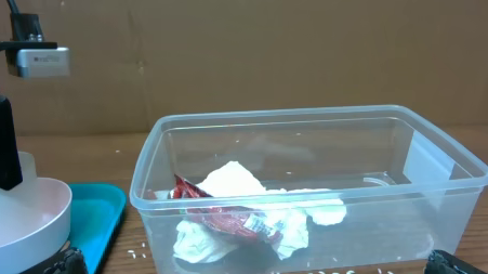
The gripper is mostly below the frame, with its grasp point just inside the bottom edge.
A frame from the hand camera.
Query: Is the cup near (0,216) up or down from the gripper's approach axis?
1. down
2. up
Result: 1
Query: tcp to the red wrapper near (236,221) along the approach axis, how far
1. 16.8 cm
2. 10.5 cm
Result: 1
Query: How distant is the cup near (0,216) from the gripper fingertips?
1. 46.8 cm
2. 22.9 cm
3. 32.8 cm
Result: 3
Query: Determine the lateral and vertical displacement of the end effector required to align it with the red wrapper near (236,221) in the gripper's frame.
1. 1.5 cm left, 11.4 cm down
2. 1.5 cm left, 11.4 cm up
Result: 1
